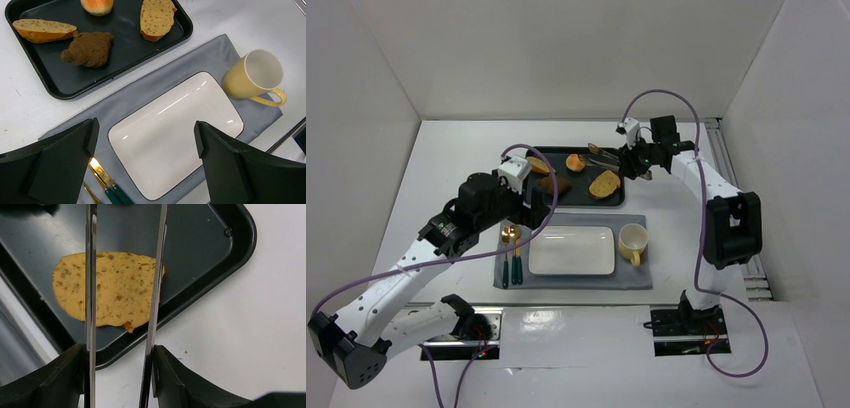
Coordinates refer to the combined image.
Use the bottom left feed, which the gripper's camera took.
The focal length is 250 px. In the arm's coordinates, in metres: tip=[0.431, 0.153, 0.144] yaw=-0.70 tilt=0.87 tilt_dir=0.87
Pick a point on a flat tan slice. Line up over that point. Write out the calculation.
Flat tan slice: pixel (107, 289)
Going straight down, the gripper lands at: (124, 335)
Gap right in the picture ≈ -0.017 m
Gap up in the picture ≈ 0.048 m
Picture right, in the arm's axes = (cos(yaw), sin(yaw)) = (cos(-0.70), sin(-0.70)) = (0.765, -0.644)
Picture up, in the arm's axes = (-sin(yaw), cos(yaw)) = (0.644, 0.765)
Move = gap right · picture right + gap up · picture up = -0.017 · (0.765, -0.644) + 0.048 · (0.644, 0.765) = (0.018, 0.048) m
New position = tip + move = (0.431, 0.153) + (0.018, 0.048) = (0.449, 0.201) m
Length of the move = √(0.018² + 0.048²) = 0.051 m
Lined up before the move (within 0.02 m)? 0.051 ≥ 0.02, so no
